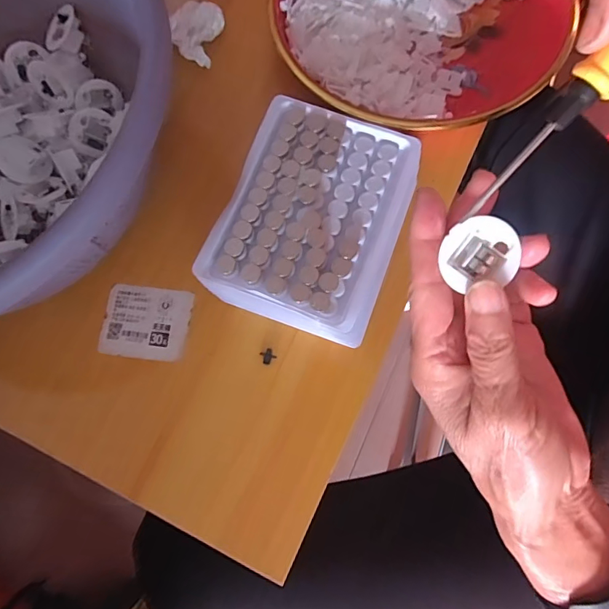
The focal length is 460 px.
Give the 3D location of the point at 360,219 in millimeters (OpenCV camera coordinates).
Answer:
(33, -50, 273)

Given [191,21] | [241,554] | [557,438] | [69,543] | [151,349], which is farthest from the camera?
[69,543]

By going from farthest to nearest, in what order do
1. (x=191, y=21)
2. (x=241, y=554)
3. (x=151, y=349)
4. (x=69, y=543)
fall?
(x=69, y=543) → (x=191, y=21) → (x=151, y=349) → (x=241, y=554)

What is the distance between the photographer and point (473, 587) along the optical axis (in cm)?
36.6

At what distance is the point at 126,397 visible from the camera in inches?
11.67

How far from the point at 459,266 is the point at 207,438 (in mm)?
186

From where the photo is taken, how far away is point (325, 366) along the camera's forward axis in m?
0.30

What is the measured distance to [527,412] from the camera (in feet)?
0.60

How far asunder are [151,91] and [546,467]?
24.4 centimetres

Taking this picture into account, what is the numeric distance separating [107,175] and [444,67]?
26.8cm

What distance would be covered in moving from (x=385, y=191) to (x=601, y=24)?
14.4 centimetres

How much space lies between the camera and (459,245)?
194 millimetres

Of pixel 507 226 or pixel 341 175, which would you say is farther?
pixel 341 175

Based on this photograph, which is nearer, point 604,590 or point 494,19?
point 604,590

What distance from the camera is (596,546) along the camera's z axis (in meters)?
0.21

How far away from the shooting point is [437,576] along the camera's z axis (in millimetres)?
370

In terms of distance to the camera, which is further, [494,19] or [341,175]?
[494,19]

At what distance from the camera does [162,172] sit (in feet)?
1.12

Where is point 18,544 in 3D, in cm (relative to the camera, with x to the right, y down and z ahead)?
(-49.4, 41.6, 79.0)

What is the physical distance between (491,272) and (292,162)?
0.14 meters

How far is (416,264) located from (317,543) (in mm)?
280

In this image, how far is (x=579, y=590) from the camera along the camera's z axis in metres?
0.20

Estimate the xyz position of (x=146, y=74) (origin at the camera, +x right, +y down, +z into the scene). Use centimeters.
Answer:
(-7.7, -11.2, 22.4)
